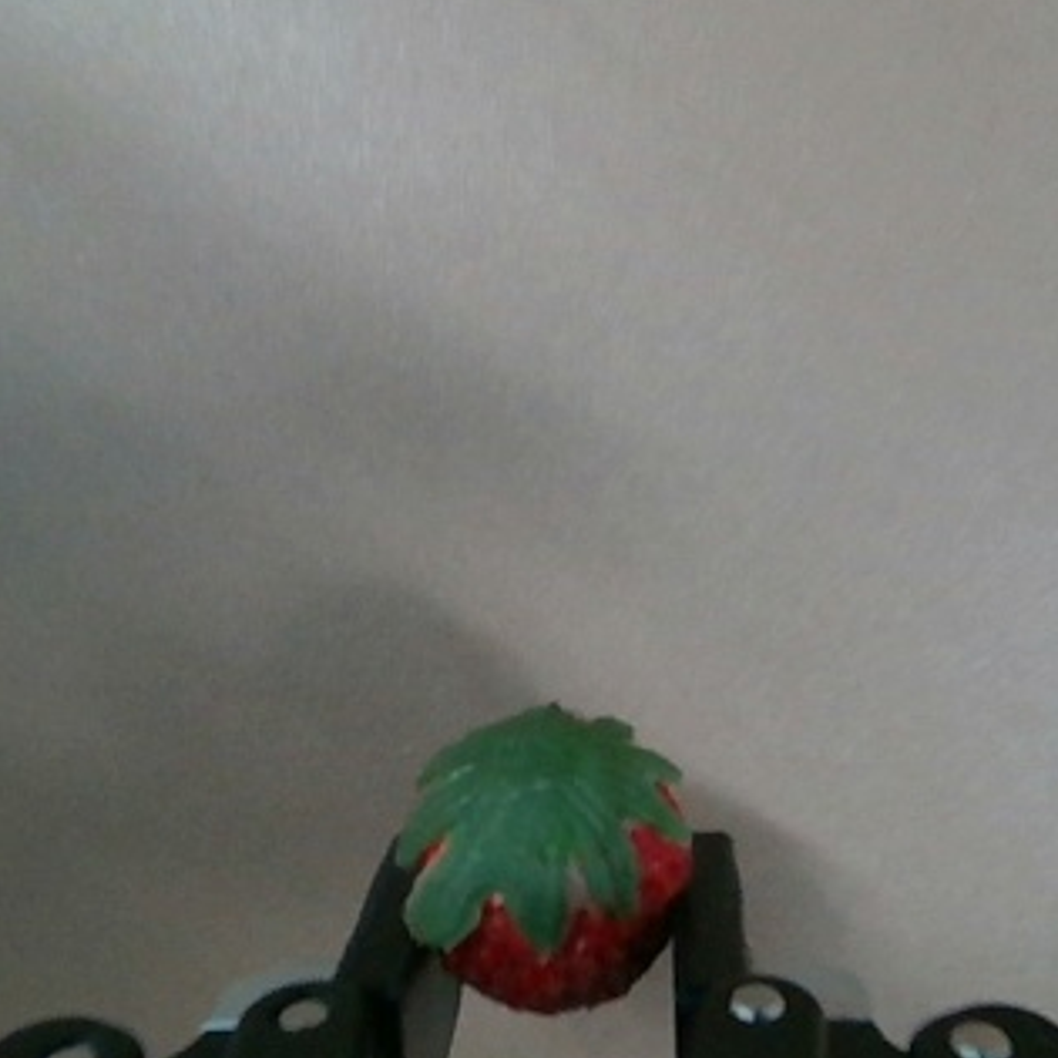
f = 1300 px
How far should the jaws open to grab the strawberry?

approx. 1.2 inches

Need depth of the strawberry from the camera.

approx. 5.4 inches

